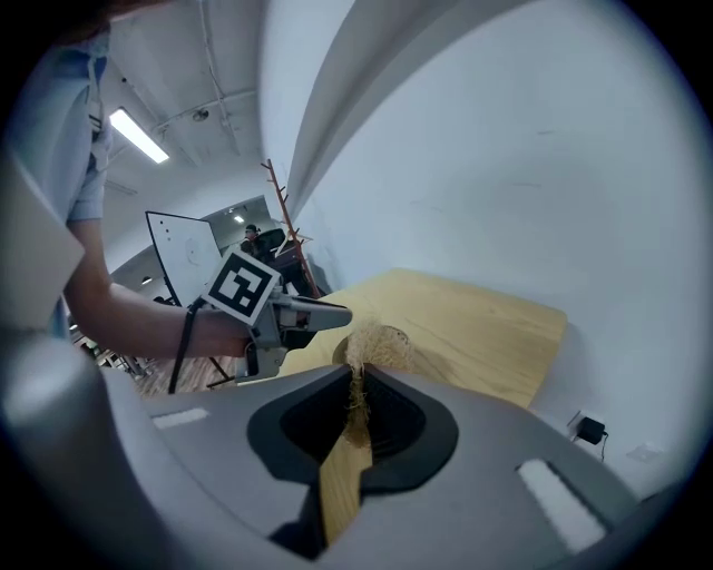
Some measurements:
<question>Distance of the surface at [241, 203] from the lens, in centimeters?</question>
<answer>The camera is 269.9cm from the surface at [241, 203].</answer>
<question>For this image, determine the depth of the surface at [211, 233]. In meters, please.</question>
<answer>About 1.816m from the camera.</answer>
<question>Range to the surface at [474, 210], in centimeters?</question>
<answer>Maybe 32.3cm.</answer>
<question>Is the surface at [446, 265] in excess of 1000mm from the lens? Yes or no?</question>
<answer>no</answer>
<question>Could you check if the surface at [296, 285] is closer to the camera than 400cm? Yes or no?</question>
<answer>yes</answer>
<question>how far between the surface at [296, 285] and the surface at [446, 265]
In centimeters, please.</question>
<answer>138.3cm or so.</answer>
